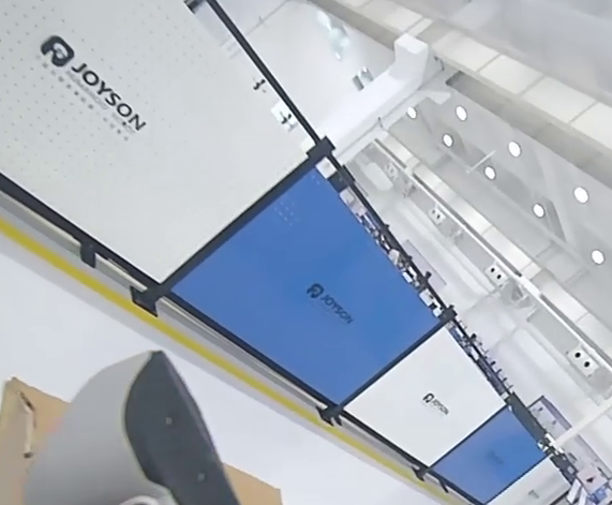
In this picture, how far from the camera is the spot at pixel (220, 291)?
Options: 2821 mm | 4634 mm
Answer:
2821 mm
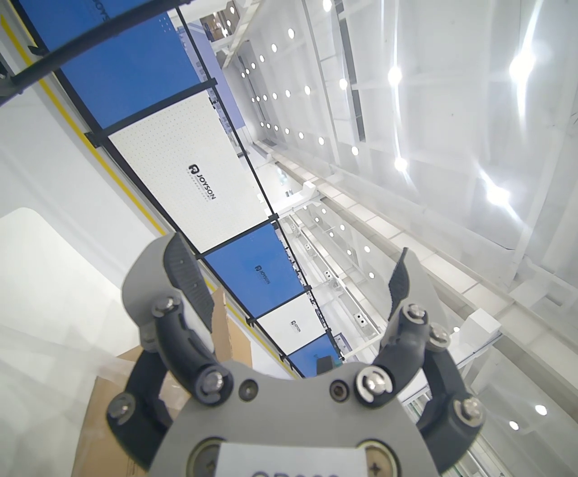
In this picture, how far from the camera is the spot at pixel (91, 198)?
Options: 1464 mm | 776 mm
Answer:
1464 mm
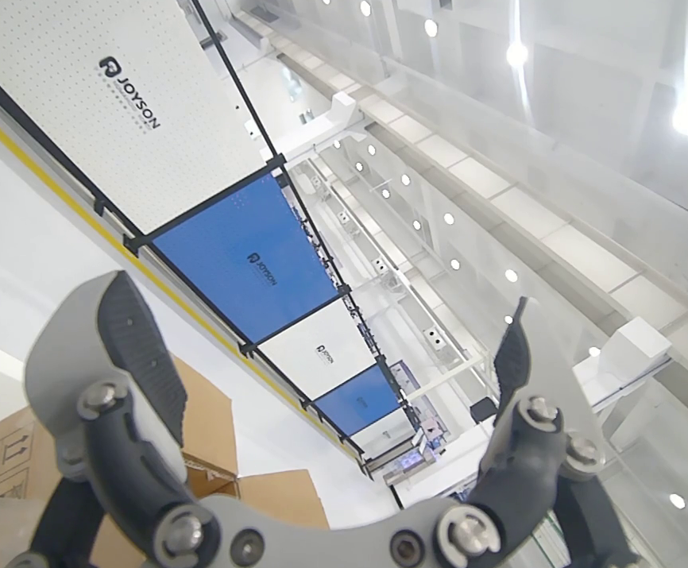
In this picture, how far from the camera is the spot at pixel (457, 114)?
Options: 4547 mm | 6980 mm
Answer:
6980 mm
